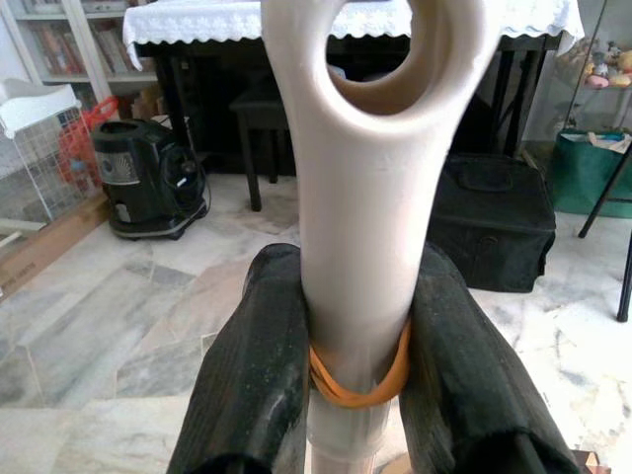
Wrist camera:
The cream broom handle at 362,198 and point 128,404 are 1.04 m apart.
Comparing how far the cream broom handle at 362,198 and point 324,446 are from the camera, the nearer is the cream broom handle at 362,198.
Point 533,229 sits 1.04 m from the camera.
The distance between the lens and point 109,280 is 1.26 m.
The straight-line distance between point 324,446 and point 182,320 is 1.10 m.
